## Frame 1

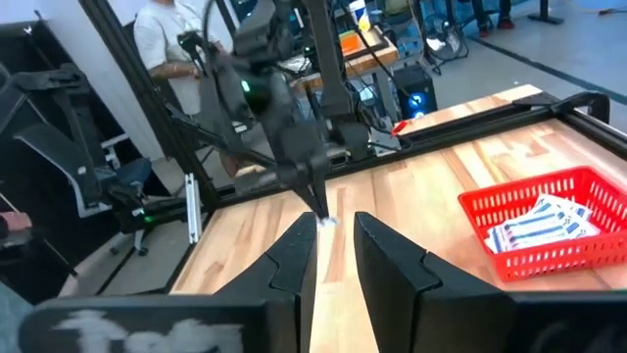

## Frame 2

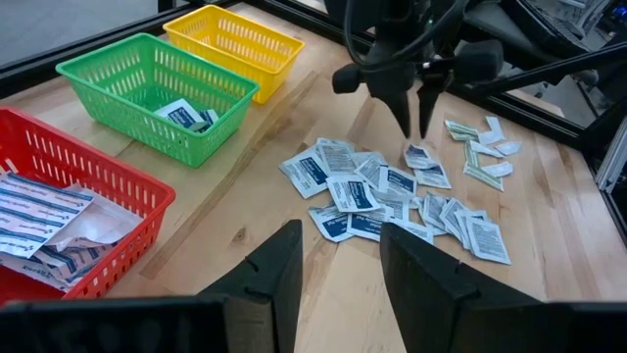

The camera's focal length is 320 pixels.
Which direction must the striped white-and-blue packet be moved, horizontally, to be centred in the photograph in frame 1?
left
